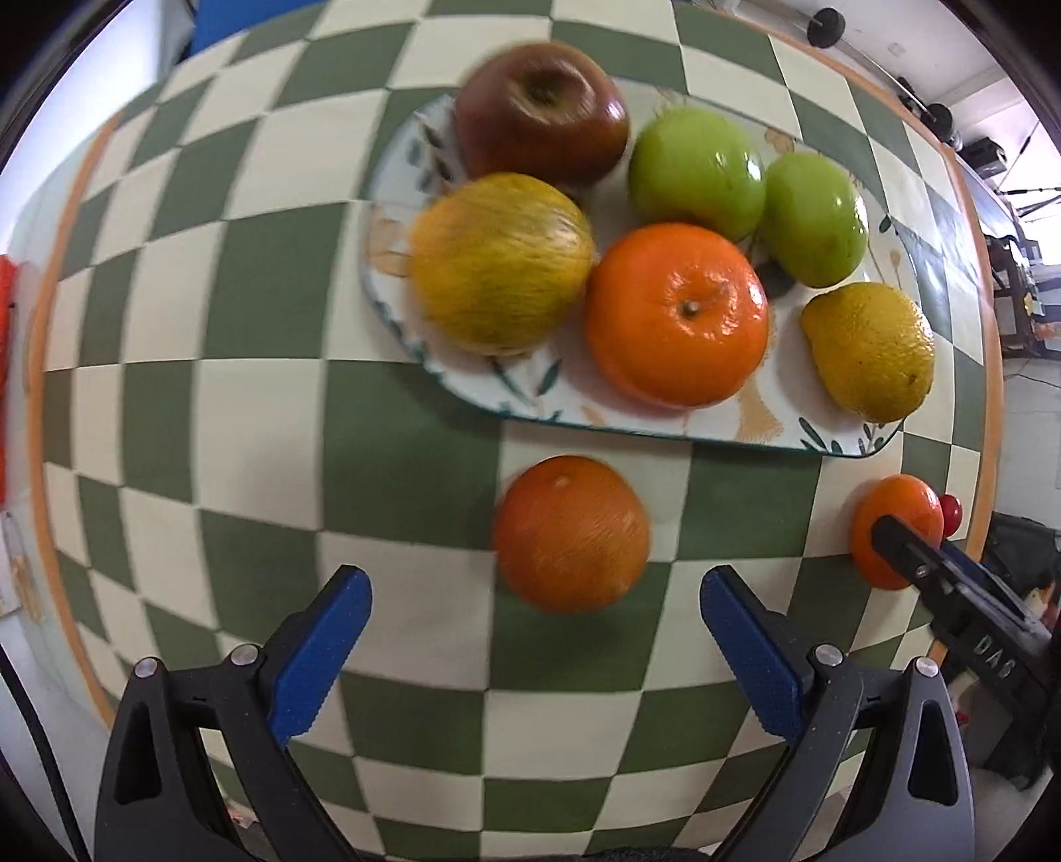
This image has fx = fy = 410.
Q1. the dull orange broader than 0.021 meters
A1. yes

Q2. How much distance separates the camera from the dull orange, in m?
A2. The camera is 0.115 meters from the dull orange.

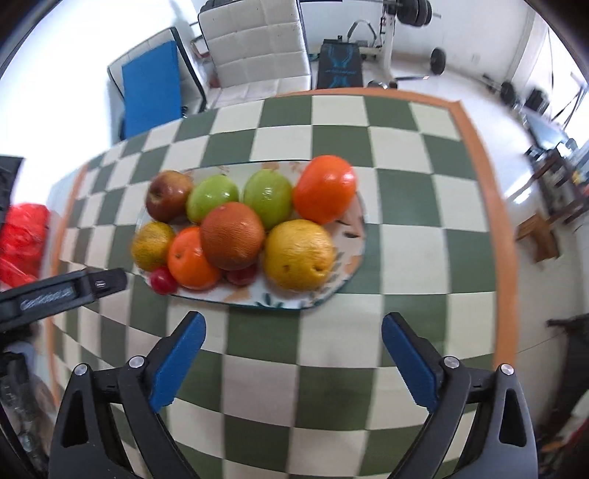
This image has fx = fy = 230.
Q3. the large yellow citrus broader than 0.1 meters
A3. no

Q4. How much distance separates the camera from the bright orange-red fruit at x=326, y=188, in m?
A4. The camera is 0.176 meters from the bright orange-red fruit at x=326, y=188.

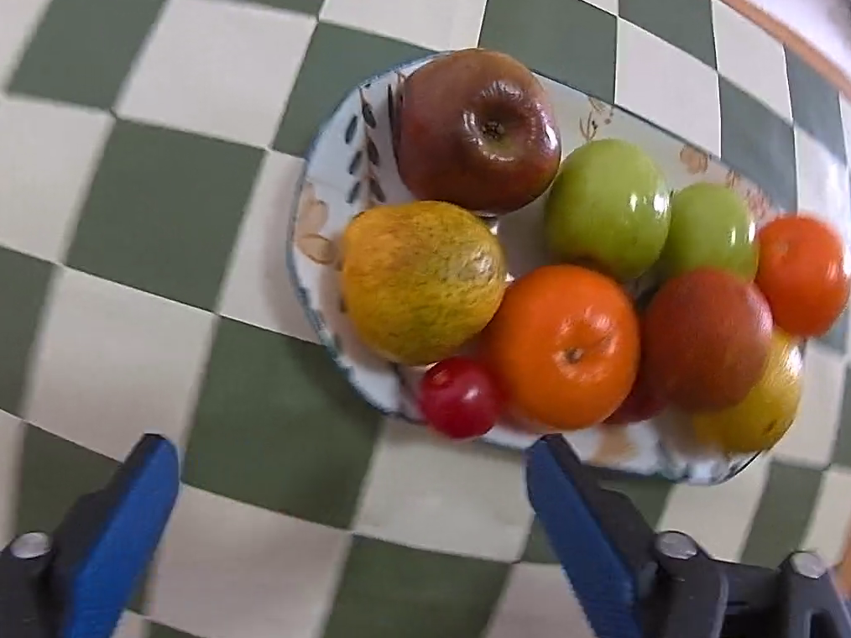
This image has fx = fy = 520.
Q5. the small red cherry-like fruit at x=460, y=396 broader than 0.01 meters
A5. yes

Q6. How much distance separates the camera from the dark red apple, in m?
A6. The camera is 0.164 meters from the dark red apple.

